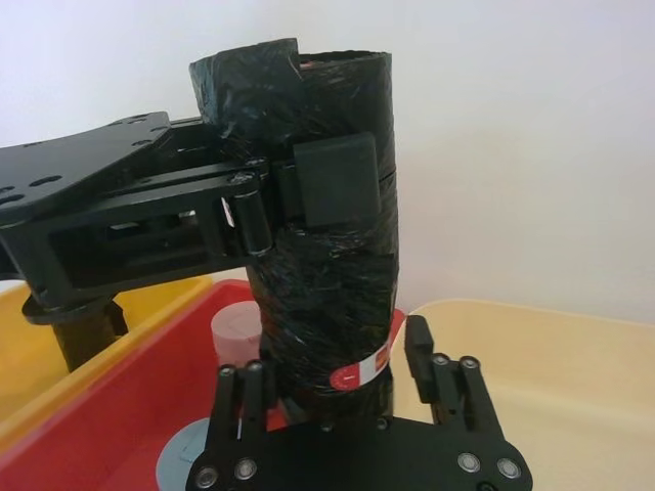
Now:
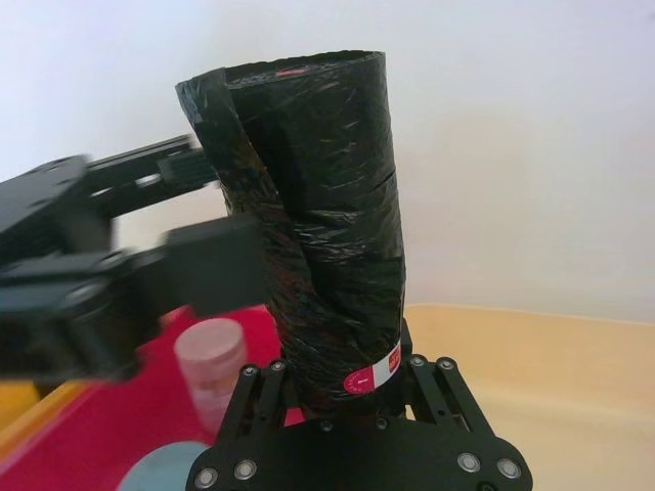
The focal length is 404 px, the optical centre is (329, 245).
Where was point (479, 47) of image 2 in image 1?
[539, 39]
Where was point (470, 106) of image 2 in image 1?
[523, 100]
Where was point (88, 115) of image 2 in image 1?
[132, 95]
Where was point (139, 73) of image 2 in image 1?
[186, 54]
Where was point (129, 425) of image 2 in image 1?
[160, 400]
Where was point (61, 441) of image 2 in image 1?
[98, 409]
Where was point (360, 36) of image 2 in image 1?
[415, 24]
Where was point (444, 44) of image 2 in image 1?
[502, 35]
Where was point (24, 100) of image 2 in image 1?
[71, 78]
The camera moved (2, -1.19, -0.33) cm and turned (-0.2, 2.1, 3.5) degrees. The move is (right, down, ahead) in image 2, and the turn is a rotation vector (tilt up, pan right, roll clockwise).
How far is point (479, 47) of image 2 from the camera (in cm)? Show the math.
Same point in image 1: (539, 39)
Lens distortion: small
Corrected for the turn = (539, 39) rotated by (0.2, -2.1, -3.5) degrees = (508, 29)
Shift in x = 508 − 479 = 29 px
Pixels from centre = 508 − 329 = 179 px
Depth = (focal length × move right − pixels from centre × move ahead) / shift = (404 × 2 − 179 × (-0.33)) / 29 = (808 − (-59.07)) / 29 = 867.07 / 29 = 29.9 cm
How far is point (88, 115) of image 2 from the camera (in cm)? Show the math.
Same point in image 1: (132, 95)
Lens distortion: small
Corrected for the turn = (132, 95) rotated by (0.2, -2.1, -3.5) degrees = (104, 104)
Shift in x = 104 − 88 = 16 px
Pixels from centre = 104 − 329 = -225 px
Depth = (focal length × move right − pixels from centre × move ahead) / shift = (404 × 2 − (-225) × (-0.33)) / 16 = (808 − 74.25) / 16 = 733.75 / 16 = 45.9 cm
